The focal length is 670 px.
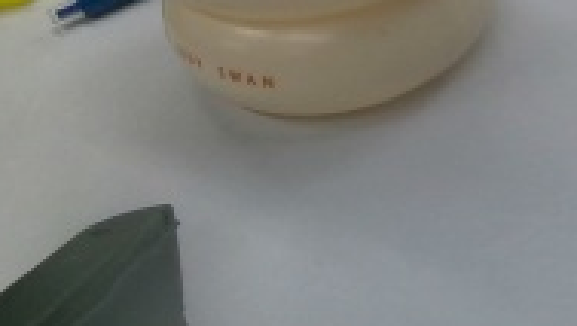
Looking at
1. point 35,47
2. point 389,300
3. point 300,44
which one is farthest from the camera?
point 35,47

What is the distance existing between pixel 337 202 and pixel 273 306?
33mm

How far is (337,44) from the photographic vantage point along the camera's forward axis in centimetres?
17.0

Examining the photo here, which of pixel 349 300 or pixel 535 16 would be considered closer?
pixel 349 300

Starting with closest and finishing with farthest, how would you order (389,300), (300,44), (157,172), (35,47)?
(389,300), (300,44), (157,172), (35,47)

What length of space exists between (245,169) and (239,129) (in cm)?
1.7

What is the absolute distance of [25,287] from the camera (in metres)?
0.08

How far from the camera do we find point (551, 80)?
0.598 ft

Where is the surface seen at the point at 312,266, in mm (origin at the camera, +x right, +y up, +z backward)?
(6, -25, -158)

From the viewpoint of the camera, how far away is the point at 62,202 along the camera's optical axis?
0.645 ft

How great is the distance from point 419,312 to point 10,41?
197mm

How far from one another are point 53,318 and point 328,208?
0.11 m

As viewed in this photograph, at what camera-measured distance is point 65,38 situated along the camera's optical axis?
10.31 inches

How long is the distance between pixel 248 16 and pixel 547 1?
10.3cm

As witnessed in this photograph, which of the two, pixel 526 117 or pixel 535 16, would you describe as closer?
pixel 526 117

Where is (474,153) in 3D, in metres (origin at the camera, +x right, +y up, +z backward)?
(0.049, 0.002, -0.170)

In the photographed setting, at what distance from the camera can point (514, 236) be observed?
148 millimetres

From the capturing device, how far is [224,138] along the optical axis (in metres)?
0.20

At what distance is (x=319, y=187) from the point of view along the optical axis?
0.18 metres

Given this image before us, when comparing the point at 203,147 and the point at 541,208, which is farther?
the point at 203,147

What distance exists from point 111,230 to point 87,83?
0.16 metres

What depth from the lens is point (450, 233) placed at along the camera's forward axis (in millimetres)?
154

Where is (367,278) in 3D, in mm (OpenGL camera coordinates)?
(18, -27, -151)
